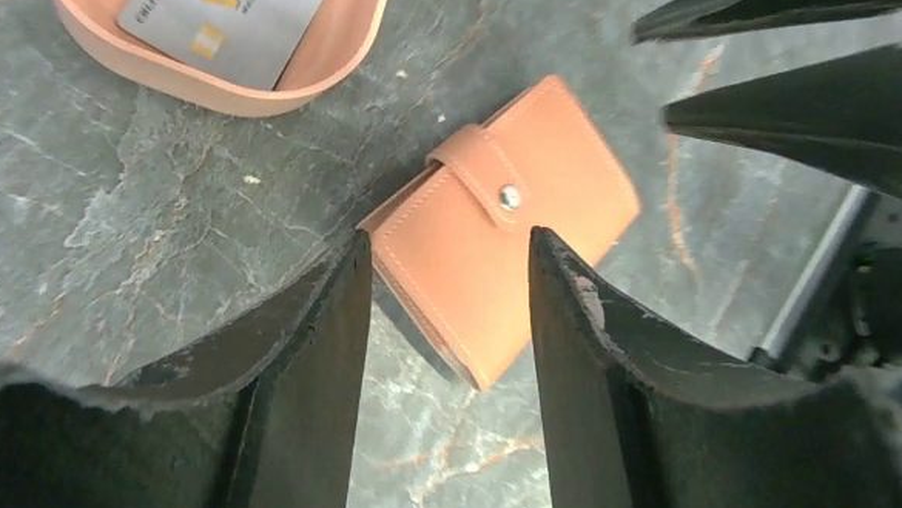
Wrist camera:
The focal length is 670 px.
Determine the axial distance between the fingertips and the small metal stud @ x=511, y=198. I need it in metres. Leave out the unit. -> 0.067
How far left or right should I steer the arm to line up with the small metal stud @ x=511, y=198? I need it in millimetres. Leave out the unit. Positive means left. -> -23
